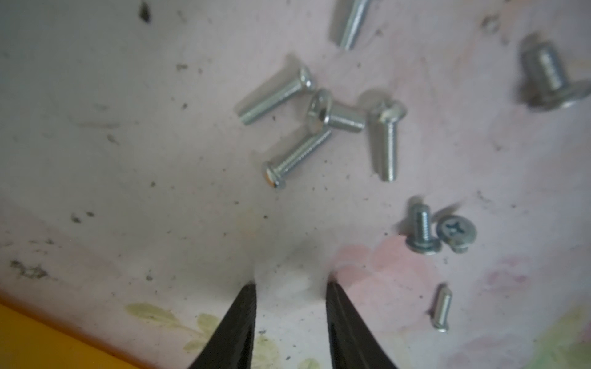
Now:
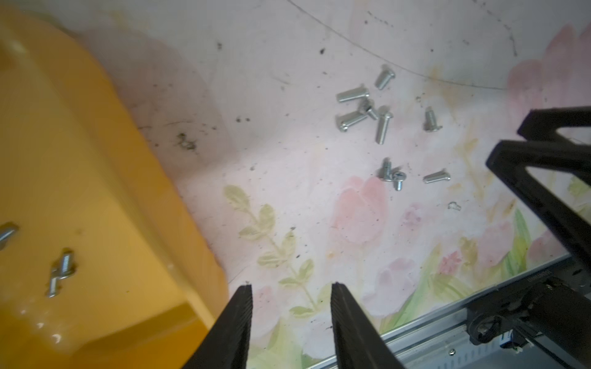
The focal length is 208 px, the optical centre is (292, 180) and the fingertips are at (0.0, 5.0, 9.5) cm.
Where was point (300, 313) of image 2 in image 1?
out of view
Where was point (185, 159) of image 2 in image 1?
[46, 289]
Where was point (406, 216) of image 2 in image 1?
[489, 280]
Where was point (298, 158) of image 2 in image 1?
[218, 246]
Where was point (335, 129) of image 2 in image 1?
[264, 182]
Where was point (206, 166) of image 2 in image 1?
[80, 290]
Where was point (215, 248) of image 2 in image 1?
[165, 365]
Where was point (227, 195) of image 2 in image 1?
[138, 315]
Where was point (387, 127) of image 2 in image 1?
[400, 138]
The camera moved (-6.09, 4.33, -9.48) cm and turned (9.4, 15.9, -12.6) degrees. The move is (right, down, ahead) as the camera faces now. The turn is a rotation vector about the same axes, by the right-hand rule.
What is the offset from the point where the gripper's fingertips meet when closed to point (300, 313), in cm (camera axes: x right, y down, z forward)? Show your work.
In image 1: out of view, so can't triangulate
Estimated depth ≈ 21.4 cm
Right of the camera ≈ 0.9 cm
Down from the camera ≈ 12.9 cm
From the fingertips = (right, down, depth) − fingertips = (0.9, 12.9, 21.4) − (0.0, 5.0, 9.5) = (0.9, 7.9, 11.9) cm
Between the fingers? no
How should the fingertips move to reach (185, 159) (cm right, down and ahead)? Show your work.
In image 1: (46, 289)
Lens distortion: small
With the camera's turn undone = (46, 289) rotated by (-9.4, -15.9, 12.6) degrees = (-274, 314)
Parallax in x = -274 − 185 = -459 px
Pixels from centre = -274 − 292 = -566 px
Depth = (focal length × move right − pixels from centre × move ahead) / parallax = (208 × (-6.09) − (-566) × (-9.48)) / (-459) = (-1266.72 − 5365.68) / (-459) = -6632.4 / (-459) = 14.4 cm
Right of the camera = (x − centre x) × depth / focal length = (185 − 292) × 14.4 / 208 = -7.4 cm
Down from the camera = (y − centre y) × depth / focal length = (159 − 180) × 14.4 / 208 = -1.5 cm
From the fingertips = (right, down, depth) − fingertips = (-7.4, -1.5, 14.4) − (0.0, 5.0, 9.5) = (-7.4, -6.5, 4.9) cm
Between the fingers? no
